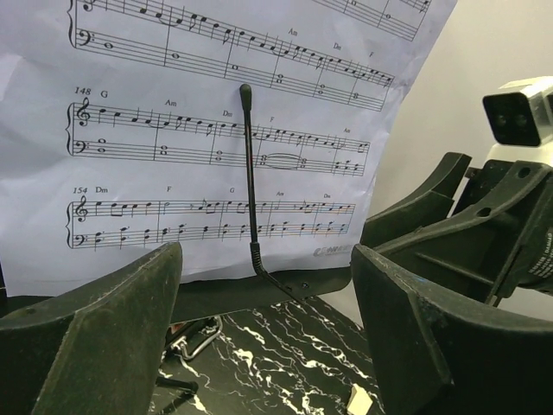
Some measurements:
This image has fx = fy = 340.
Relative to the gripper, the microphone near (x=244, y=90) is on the left.
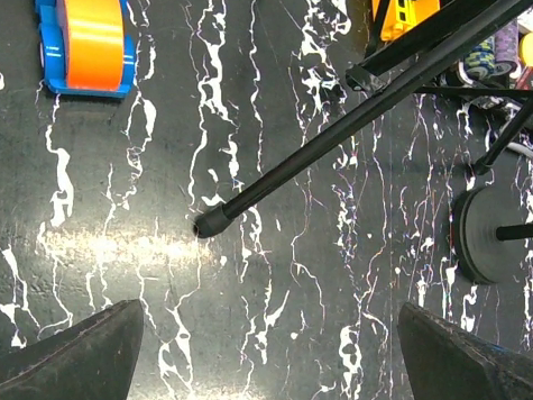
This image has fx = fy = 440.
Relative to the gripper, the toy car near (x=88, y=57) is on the left.
